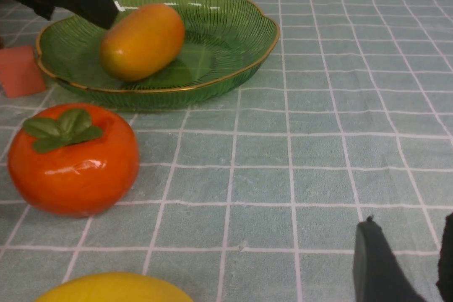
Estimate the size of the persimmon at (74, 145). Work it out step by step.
True size ≈ 8.1 cm
Opposite edges: (68, 215), (79, 103)
Size in the image = √((79 − 68)² + (215 − 103)²) = 113 px
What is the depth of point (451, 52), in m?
0.47
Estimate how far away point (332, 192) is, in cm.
29.4
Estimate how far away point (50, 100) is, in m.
0.38
